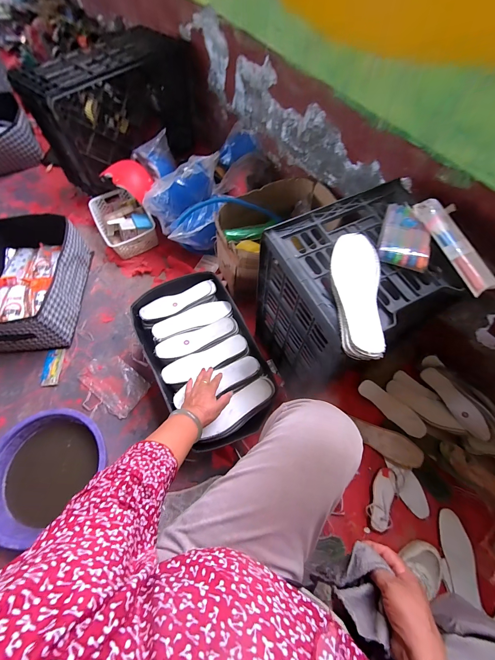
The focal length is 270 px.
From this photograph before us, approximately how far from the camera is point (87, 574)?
0.677ft

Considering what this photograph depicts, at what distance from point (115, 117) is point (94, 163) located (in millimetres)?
198

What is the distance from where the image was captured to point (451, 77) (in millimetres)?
495

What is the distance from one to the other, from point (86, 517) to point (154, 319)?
584 mm

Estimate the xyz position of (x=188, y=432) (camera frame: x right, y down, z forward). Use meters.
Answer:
(-0.110, 0.192, 0.509)

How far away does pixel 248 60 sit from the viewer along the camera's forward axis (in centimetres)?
91.2

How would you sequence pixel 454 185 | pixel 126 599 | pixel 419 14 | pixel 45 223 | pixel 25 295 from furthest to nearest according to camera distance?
pixel 45 223 → pixel 25 295 → pixel 454 185 → pixel 419 14 → pixel 126 599

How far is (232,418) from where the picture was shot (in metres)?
0.645

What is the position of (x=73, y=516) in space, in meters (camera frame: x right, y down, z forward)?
(-0.180, 0.192, 0.280)

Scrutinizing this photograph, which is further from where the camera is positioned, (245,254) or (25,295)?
(25,295)

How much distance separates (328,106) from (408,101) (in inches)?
9.54

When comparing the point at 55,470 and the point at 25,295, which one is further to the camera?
the point at 25,295

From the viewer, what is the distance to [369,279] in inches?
17.71

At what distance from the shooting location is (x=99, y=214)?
112.9 cm

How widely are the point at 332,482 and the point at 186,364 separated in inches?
19.13

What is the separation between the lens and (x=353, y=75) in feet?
2.076

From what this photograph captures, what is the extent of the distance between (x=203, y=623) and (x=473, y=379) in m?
0.882

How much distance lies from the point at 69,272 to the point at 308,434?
928 millimetres

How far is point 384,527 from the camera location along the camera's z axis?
2.289 feet

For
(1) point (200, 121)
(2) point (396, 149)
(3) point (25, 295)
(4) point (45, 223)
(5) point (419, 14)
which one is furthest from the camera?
(1) point (200, 121)

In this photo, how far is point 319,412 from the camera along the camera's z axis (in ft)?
1.256

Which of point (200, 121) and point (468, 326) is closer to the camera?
point (468, 326)

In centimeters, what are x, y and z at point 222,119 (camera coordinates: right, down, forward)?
(-11.0, -93.8, 120.9)
